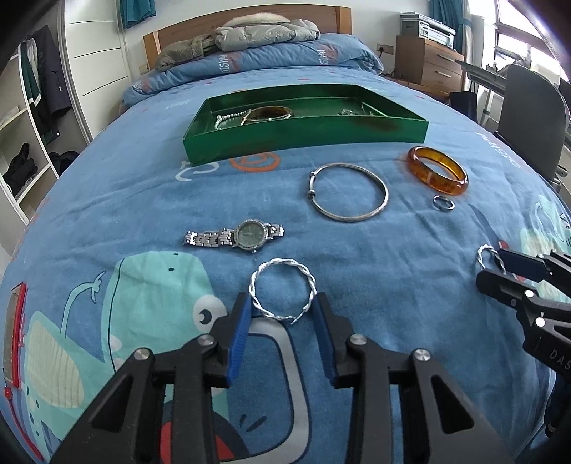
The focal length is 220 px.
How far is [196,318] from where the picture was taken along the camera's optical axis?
0.380 feet

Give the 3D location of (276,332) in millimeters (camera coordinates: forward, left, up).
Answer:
(111, 3, -49)

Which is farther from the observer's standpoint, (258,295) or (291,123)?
(291,123)

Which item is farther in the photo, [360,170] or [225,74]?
[225,74]

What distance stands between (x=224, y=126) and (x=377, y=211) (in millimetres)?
251

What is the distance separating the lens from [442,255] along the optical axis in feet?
0.411

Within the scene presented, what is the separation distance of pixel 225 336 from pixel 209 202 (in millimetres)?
125

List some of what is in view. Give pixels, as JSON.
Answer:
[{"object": "twisted silver wire hoop", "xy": [282, 293]}]

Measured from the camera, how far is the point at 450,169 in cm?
18.6

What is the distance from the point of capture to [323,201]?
16.6 centimetres

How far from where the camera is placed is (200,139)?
191 mm

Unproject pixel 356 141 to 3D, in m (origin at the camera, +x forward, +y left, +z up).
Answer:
(0.220, -0.083, 0.113)

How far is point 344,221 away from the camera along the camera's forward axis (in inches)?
5.99

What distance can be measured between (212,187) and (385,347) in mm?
180

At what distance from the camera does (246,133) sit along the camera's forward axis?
197 millimetres

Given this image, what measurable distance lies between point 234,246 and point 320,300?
7.1 centimetres

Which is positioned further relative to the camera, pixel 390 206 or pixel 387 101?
pixel 387 101

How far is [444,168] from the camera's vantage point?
191 millimetres
